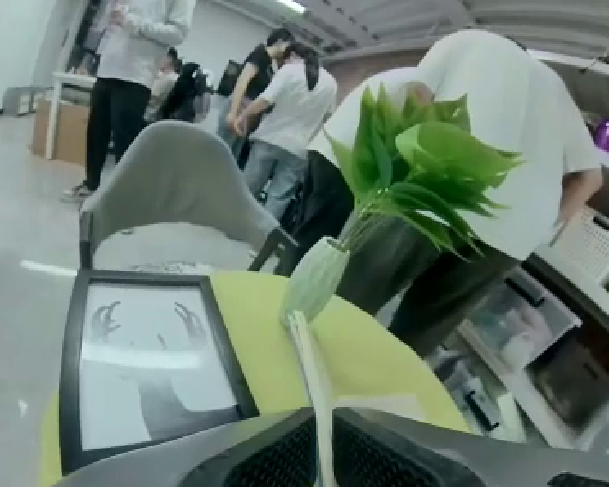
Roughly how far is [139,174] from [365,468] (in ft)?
2.28

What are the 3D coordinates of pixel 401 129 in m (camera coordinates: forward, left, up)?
(0.187, -0.076, 0.094)

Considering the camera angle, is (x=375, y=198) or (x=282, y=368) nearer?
(x=375, y=198)

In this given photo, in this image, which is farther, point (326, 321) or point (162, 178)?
point (162, 178)

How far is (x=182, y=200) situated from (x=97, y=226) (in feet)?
0.89

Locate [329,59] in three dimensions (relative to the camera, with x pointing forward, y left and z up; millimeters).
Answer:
(4454, -450, 3671)

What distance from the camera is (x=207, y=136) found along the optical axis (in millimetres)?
672

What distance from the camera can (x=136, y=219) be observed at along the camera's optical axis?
23.10 inches

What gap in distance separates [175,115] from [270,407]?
118.77 inches

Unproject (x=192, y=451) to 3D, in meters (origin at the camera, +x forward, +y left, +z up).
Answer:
(0.053, 0.034, -0.059)

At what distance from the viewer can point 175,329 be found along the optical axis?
226mm

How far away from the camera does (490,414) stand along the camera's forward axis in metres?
0.63

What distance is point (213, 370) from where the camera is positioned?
204 mm

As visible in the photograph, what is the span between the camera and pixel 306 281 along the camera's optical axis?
0.28 meters

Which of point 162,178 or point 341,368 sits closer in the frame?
point 341,368

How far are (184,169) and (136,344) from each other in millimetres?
580

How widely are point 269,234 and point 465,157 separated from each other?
630 mm

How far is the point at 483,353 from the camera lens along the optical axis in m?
0.73

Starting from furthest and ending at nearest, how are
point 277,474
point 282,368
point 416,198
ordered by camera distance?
point 282,368 > point 416,198 > point 277,474

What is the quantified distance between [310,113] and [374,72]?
2539mm

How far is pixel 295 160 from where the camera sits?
167.7 cm

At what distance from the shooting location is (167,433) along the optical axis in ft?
0.44

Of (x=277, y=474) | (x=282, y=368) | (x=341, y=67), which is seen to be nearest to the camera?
(x=277, y=474)
